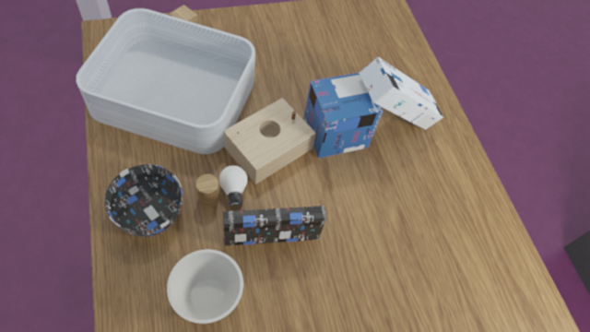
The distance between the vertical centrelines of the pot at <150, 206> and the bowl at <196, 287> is 195 millimeters.
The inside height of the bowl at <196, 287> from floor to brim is 53 millimeters.
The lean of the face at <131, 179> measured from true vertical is 14°.
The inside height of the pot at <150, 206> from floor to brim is 47 millimeters.
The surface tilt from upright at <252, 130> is 90°.
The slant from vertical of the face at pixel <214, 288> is 90°.
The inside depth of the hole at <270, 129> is 30 millimeters.
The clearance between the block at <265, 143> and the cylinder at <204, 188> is 69 millimeters.
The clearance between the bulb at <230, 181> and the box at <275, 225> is 40 millimeters.
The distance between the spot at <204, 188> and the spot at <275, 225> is 148 millimeters.
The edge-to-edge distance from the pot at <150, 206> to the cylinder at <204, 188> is 26 millimeters.
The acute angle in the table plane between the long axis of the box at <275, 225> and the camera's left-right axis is 6°.
